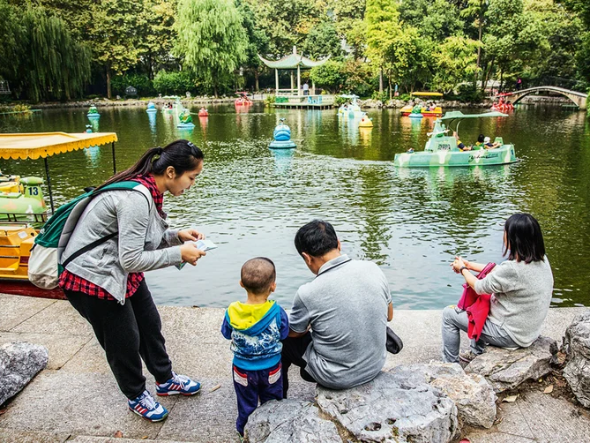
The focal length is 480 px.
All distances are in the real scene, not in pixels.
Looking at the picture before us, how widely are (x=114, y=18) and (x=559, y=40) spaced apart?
38.4m

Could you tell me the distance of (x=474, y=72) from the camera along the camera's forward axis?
40.5 m

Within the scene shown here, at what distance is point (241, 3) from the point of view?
50200 mm

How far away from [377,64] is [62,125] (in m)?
25.3

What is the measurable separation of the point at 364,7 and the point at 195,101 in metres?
20.2

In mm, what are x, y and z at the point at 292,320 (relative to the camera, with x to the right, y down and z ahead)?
(-14, 538, 2618)

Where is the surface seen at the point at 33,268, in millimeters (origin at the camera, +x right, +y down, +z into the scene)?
(-1408, 254, 2623)

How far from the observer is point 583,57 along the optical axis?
97.8 ft

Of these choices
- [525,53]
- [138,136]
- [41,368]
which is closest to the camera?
[41,368]

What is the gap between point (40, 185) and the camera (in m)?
8.30

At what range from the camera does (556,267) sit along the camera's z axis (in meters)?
7.43

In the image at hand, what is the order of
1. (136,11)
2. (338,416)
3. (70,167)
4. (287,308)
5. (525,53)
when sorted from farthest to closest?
(136,11), (525,53), (70,167), (287,308), (338,416)

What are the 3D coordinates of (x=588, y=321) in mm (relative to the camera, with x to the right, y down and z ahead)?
(1822, 621, 2965)

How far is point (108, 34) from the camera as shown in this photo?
44.6 meters

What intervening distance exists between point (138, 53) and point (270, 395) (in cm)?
4856

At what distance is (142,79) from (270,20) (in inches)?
598

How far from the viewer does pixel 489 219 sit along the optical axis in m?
9.87

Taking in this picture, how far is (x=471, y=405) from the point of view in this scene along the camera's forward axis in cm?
264

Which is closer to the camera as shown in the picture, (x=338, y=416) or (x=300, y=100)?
(x=338, y=416)

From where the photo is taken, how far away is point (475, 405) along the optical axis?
104 inches

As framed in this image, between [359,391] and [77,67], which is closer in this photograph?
[359,391]

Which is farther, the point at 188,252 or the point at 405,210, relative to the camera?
the point at 405,210

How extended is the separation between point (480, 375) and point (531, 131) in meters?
23.5
